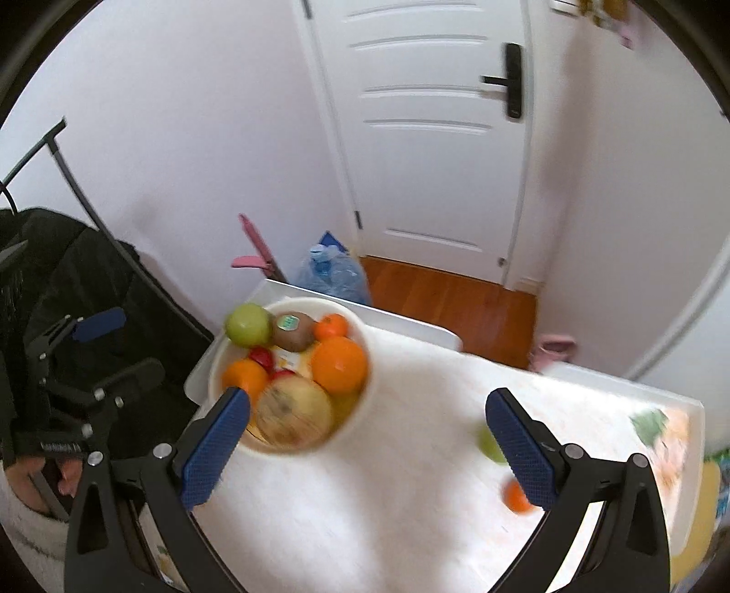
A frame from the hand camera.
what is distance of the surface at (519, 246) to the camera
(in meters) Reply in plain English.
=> The camera sees the surface at (519, 246) at a depth of 1.036 meters.
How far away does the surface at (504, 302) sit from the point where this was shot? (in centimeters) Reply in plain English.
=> The surface at (504, 302) sits 119.5 centimeters from the camera.
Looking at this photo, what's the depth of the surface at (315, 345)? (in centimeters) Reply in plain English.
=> Measured from the camera, the surface at (315, 345) is 32.4 centimeters away.
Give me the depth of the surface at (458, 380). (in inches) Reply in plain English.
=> Measured from the camera, the surface at (458, 380) is 10.9 inches away.
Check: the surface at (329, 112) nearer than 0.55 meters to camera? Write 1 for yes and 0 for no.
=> 0
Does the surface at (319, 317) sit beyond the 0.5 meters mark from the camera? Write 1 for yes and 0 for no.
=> 0
